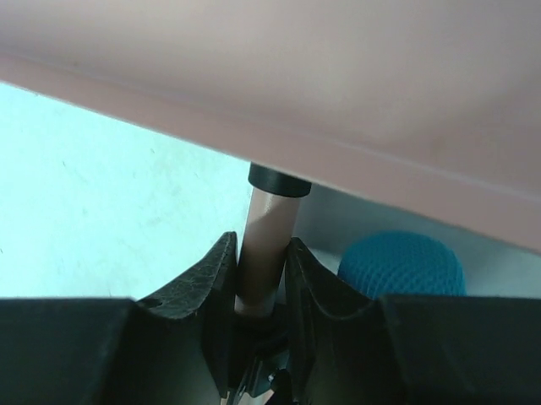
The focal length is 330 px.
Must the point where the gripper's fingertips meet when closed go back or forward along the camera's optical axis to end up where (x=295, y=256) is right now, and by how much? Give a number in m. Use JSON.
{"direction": "back", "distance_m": 0.034}

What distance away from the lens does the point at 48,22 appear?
0.172 meters

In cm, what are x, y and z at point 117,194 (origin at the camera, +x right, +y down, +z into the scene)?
(-8.6, -0.4, 18.7)

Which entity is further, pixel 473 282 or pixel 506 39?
pixel 473 282

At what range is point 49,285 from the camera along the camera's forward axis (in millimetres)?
231

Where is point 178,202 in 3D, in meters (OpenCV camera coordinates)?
(-0.047, 0.000, 0.174)

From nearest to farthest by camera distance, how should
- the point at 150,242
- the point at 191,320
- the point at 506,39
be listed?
the point at 191,320 → the point at 506,39 → the point at 150,242

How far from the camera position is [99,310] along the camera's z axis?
0.033 m

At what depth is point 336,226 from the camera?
0.147 meters

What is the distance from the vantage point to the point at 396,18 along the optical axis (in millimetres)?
120

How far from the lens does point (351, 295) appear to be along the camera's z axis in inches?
3.17

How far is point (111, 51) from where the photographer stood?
0.538 feet

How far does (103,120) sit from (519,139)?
0.190 metres

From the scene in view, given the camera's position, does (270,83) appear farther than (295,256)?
Yes

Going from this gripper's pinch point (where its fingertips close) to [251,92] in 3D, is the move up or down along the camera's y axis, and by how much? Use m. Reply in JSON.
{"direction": "up", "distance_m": 0.067}

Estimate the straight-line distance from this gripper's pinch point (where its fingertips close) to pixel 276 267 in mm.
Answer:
20

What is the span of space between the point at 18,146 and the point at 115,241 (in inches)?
3.47

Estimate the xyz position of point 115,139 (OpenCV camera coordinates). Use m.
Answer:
(-0.082, -0.033, 0.178)

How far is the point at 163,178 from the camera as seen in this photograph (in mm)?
174

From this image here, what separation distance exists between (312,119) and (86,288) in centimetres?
18.4

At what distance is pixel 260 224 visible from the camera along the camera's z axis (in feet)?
0.409

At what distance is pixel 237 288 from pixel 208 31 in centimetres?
11.1

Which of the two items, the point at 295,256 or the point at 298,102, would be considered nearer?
the point at 295,256

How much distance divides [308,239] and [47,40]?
0.172 meters

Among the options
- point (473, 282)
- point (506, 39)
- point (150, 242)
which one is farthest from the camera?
point (150, 242)

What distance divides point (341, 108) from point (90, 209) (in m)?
0.156

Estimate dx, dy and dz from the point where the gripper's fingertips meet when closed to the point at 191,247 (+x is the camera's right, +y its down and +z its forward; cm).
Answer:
(-3.9, 0.6, 3.0)
